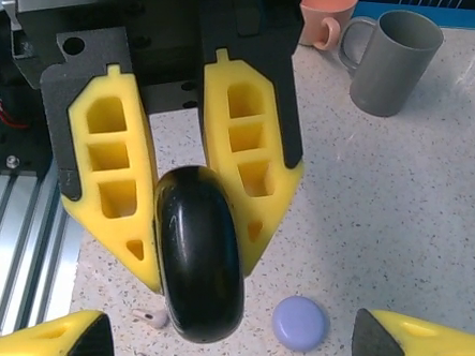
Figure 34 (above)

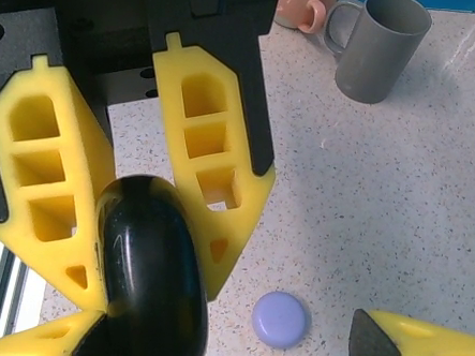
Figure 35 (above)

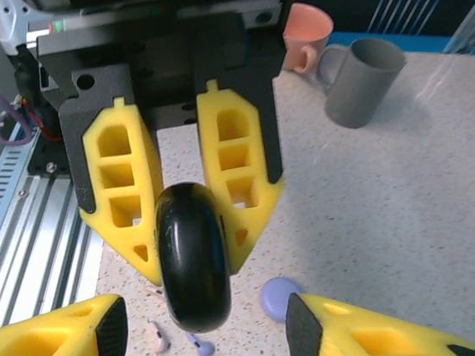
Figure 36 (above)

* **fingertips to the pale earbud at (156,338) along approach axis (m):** 0.177
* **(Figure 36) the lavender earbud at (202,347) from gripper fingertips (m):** 0.286
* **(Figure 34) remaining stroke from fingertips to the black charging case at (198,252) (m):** 0.012
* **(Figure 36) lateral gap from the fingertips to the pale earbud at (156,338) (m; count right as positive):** -0.050
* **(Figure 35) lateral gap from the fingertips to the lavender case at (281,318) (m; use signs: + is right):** +0.046
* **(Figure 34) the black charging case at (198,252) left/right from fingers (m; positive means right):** -0.008
